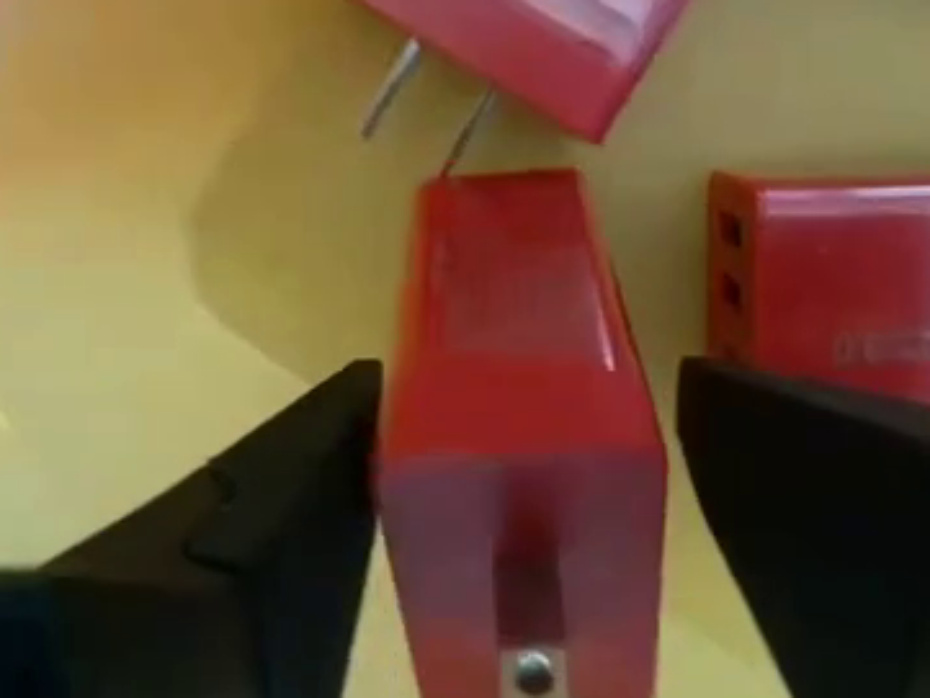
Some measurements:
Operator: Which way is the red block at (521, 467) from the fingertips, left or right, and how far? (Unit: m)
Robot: left 0.005m
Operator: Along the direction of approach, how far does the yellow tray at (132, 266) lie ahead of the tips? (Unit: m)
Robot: about 0.040m
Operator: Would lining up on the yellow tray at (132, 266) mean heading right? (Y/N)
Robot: N
